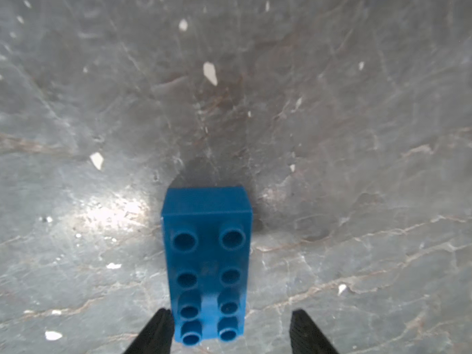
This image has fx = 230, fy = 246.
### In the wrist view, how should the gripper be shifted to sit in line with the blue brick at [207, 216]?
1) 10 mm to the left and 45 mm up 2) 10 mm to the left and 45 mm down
1

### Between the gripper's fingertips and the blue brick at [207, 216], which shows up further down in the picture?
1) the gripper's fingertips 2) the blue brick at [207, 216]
1

